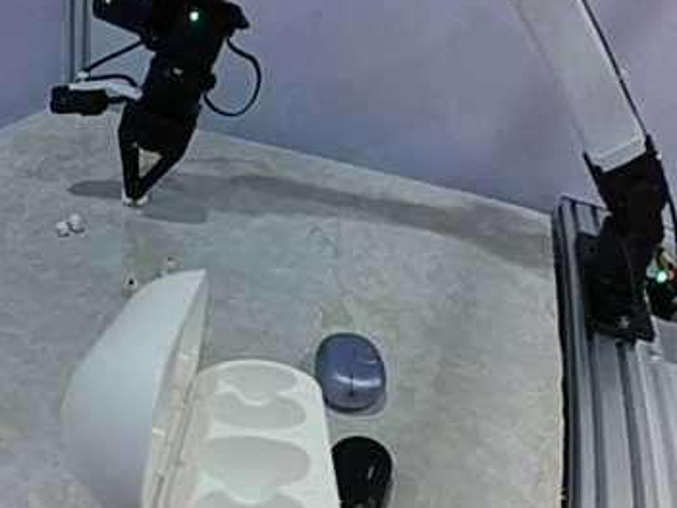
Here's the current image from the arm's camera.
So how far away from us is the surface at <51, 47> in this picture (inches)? ~33.7 in.
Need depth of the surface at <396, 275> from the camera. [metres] ~0.604 m.
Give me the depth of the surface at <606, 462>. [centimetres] ~42.3 cm.
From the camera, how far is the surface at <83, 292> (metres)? ~0.499 m.
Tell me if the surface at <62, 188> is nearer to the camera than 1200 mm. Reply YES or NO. YES.
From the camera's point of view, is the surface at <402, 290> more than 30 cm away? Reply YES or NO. YES.
